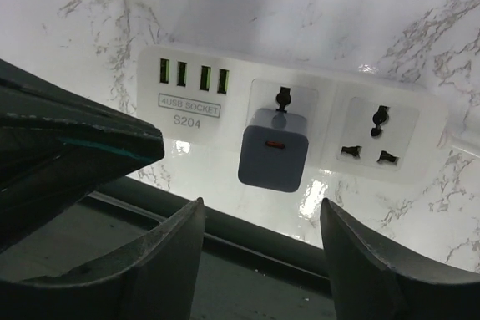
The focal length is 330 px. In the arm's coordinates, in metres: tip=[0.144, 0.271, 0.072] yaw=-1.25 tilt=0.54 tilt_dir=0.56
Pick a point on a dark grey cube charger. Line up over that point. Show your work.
Dark grey cube charger: pixel (275, 139)
Spot straight below the gripper: (276, 162)
Gap right in the picture ≈ 0.006 m
Gap up in the picture ≈ 0.033 m
Picture right, in the arm's axes = (cos(yaw), sin(yaw)) = (cos(-1.25), sin(-1.25)) = (0.315, -0.949)
Picture up, in the arm's axes = (-sin(yaw), cos(yaw)) = (0.949, 0.315)
Move = gap right * picture right + gap up * picture up = 0.006 * (0.315, -0.949) + 0.033 * (0.949, 0.315) = (0.033, 0.005) m
New position = tip + move = (0.144, 0.271) + (0.033, 0.005) = (0.177, 0.276) m
Distance to move = sqrt(0.033^2 + 0.005^2) = 0.033 m
Lined up already (within 0.02 m)? 0.033 >= 0.02, so no
